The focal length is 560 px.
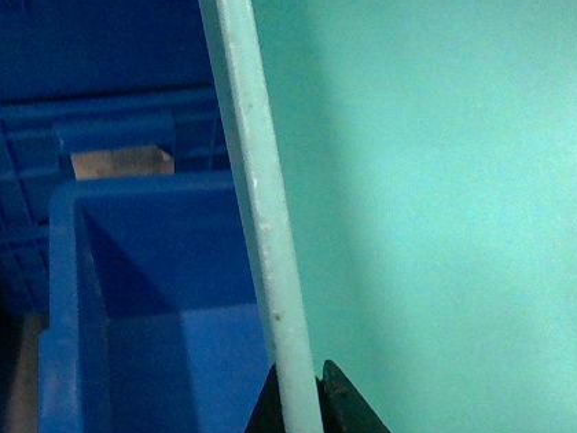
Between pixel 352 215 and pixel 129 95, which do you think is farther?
pixel 129 95

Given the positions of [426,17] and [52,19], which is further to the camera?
[52,19]

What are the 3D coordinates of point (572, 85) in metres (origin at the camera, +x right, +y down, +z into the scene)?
(0.092, -0.042, 0.191)

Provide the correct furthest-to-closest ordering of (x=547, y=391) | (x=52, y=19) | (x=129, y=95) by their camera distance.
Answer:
(x=129, y=95)
(x=52, y=19)
(x=547, y=391)

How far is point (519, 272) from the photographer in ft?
0.58

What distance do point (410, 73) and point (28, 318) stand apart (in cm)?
60.3

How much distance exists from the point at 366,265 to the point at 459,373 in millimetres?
42

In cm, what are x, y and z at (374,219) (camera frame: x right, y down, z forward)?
(2.6, 0.1, 17.1)

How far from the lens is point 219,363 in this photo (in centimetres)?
48.4

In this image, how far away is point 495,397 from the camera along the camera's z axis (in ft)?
0.54

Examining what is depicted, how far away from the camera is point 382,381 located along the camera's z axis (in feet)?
0.52

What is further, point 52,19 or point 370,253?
point 52,19

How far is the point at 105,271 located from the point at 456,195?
332 mm

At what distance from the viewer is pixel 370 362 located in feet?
0.52

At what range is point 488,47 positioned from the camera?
0.627 ft

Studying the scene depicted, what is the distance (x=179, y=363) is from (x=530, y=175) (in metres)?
0.37

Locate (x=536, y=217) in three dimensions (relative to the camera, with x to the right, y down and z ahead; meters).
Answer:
(0.078, 0.001, 0.180)

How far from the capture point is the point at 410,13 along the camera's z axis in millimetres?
189

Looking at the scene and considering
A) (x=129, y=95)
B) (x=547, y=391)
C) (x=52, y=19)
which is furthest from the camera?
(x=129, y=95)

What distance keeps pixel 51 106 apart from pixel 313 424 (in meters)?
0.45

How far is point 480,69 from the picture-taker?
0.605 feet

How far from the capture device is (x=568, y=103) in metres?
0.19

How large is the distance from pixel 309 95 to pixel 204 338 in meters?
0.36
